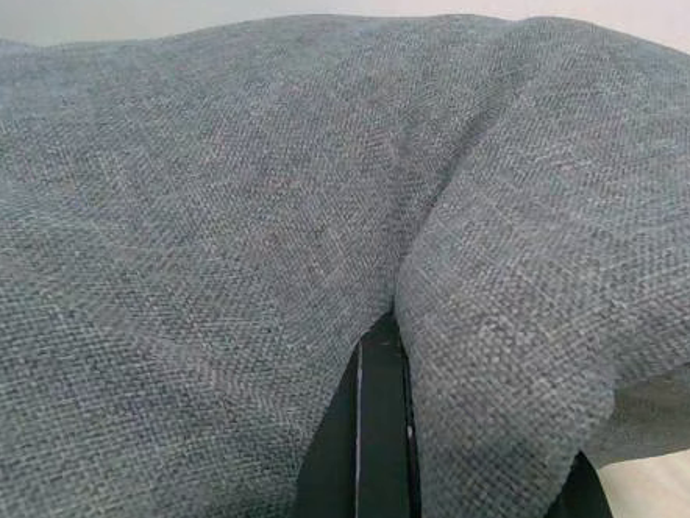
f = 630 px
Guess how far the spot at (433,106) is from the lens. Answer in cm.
11.7 cm
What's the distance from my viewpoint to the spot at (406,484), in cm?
6.5 cm
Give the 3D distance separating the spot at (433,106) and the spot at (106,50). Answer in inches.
2.8 in
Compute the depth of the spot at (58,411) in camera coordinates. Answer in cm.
7.6 cm
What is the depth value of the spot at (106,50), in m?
0.135 m
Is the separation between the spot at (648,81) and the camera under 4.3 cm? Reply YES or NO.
NO
